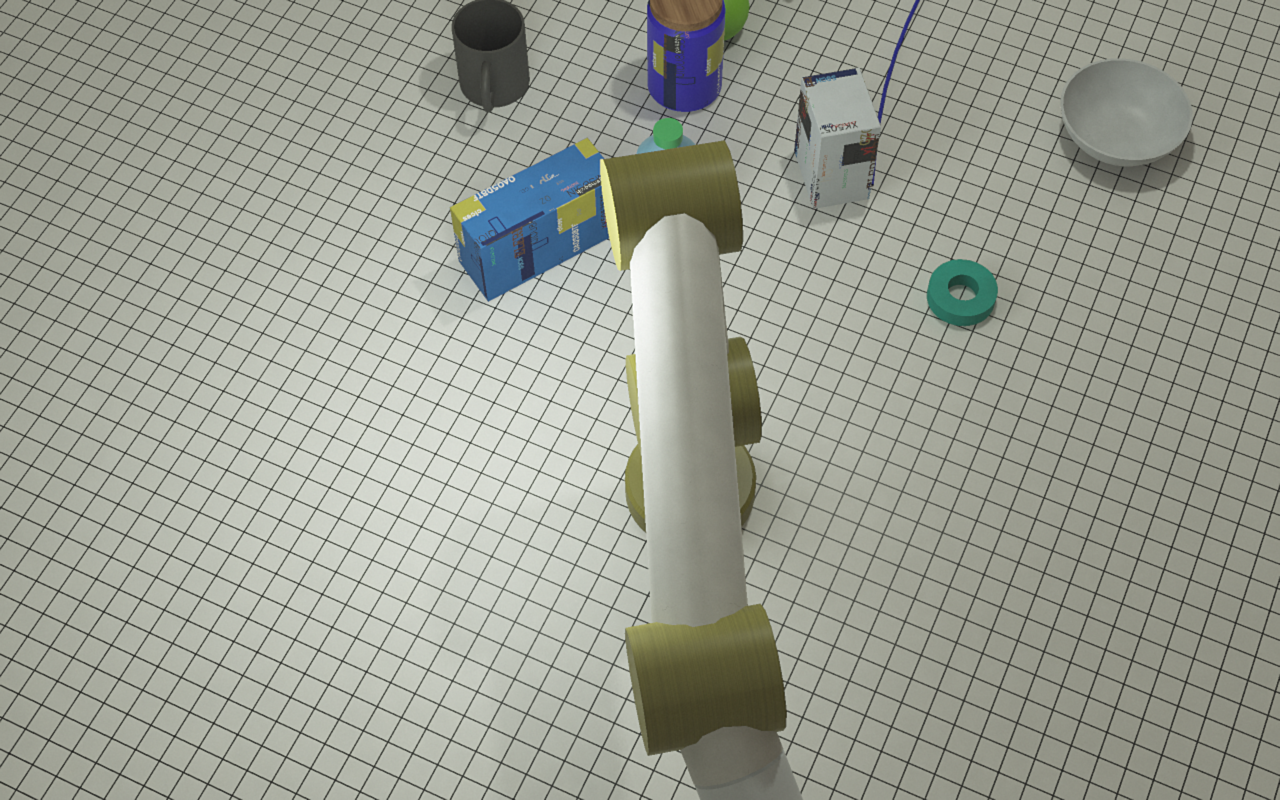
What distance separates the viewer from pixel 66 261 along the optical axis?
1.908 meters

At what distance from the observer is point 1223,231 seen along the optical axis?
6.278 ft

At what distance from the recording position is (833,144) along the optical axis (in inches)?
72.55

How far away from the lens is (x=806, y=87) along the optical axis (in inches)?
73.29

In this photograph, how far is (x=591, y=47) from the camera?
6.737 feet

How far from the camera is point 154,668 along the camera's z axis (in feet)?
5.486

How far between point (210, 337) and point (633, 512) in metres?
0.488

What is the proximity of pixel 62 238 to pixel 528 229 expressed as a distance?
516mm

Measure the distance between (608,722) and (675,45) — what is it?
723 millimetres

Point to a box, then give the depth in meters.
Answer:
(836, 137), 1.834 meters

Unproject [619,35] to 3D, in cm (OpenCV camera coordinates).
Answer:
(-2.3, -41.8, 206.2)

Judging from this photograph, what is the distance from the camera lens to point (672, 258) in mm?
1467

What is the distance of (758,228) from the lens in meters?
1.922

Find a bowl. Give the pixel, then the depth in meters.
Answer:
[1125, 111], 1.992 meters

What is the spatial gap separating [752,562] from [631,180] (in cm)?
42.7

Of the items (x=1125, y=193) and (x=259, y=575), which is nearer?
(x=259, y=575)

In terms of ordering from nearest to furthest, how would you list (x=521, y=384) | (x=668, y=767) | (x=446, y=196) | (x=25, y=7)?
(x=668, y=767) → (x=521, y=384) → (x=446, y=196) → (x=25, y=7)

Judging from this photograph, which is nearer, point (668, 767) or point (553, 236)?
point (668, 767)

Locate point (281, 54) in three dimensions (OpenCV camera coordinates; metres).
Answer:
(-0.409, -0.394, 2.053)
